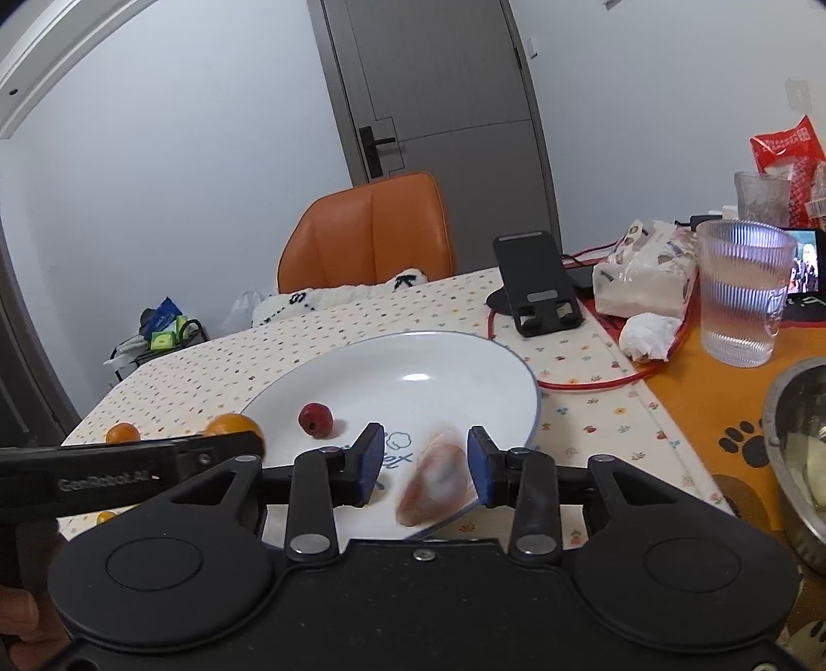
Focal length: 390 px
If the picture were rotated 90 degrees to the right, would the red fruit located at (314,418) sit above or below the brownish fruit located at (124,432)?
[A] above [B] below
B
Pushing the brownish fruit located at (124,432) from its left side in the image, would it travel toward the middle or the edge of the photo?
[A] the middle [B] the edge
A
